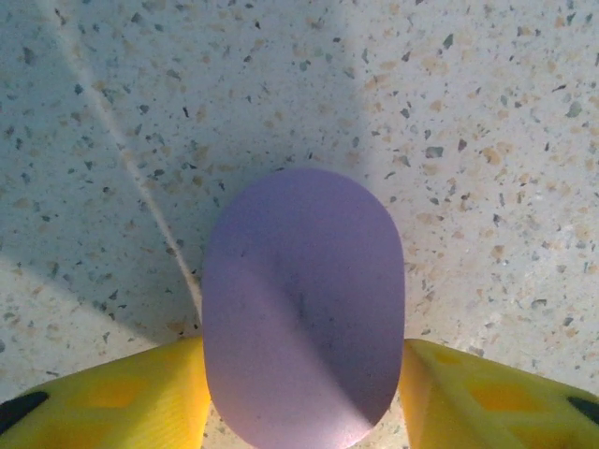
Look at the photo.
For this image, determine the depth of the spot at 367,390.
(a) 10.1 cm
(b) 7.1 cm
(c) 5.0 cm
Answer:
b
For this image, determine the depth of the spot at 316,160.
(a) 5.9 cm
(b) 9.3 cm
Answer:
b
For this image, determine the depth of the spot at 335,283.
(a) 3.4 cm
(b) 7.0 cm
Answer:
b
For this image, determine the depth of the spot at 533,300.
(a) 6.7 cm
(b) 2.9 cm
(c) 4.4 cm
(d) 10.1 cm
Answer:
d
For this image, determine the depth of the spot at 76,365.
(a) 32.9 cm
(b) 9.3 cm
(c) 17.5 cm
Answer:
b
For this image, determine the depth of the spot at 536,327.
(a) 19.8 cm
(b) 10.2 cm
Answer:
b
